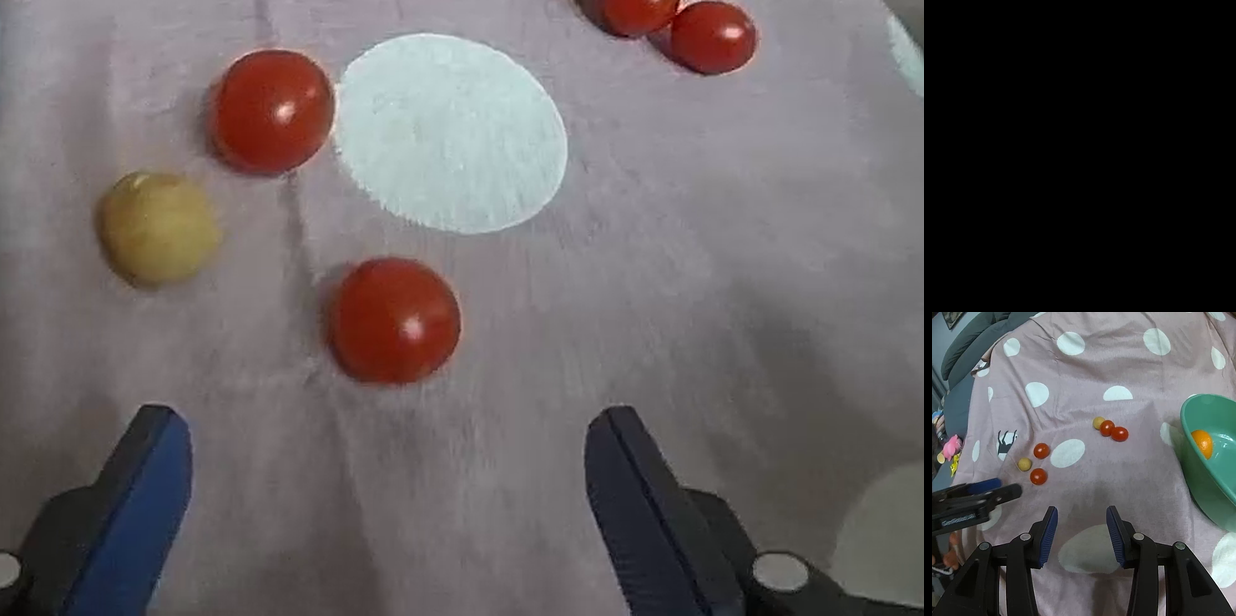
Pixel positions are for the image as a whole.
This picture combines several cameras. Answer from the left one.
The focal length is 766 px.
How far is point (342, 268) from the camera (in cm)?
18.4
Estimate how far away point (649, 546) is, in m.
0.087
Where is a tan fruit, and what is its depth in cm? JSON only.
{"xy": [159, 230], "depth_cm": 16.1}
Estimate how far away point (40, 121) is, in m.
0.149
